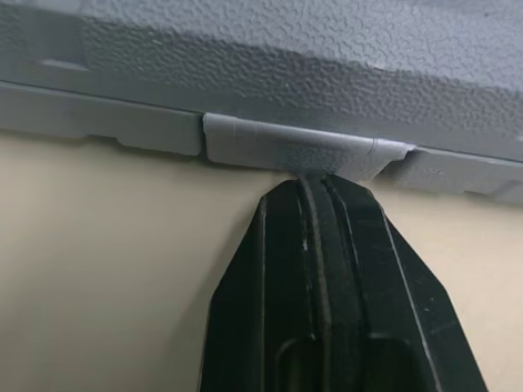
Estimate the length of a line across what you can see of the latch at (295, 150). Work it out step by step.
Actual span ≈ 3.6 cm
Endpoints: (204, 136), (386, 164)
Span in the image = √((386 - 204)² + (164 - 136)²) = 184 px
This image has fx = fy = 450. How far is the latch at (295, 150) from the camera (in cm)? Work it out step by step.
Depth = focal length × actual span / span in the image = 450 × 3.6 / 184 = 8.8 cm
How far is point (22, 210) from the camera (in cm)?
9.6
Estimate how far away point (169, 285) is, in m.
0.092
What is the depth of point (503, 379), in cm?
9.6
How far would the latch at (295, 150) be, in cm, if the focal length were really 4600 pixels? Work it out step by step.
Depth = focal length × actual span / span in the image = 4600 × 3.6 / 184 = 90.0 cm
